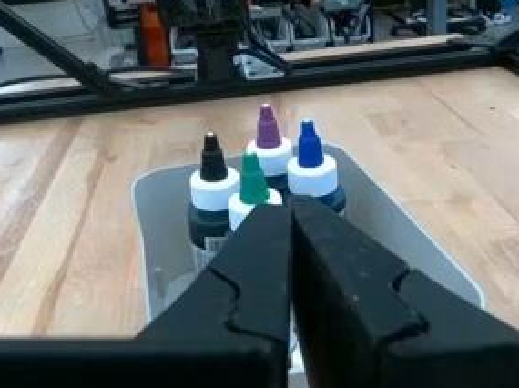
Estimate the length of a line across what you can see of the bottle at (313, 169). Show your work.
Actual size ≈ 2.8 cm
Endpoints: (287, 177), (336, 163)
Size in the image = √((336 − 287)² + (177 − 163)²) = 51 px
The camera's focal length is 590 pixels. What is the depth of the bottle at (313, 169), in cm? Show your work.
Depth = focal length × actual size / size in the image = 590 × 2.8 / 51 = 32.4 cm
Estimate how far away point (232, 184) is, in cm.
31.8
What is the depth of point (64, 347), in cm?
3.5
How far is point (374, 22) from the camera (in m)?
2.367
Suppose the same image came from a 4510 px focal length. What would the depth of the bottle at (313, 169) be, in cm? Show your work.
Depth = focal length × actual size / size in the image = 4510 × 2.8 / 51 = 247.6 cm
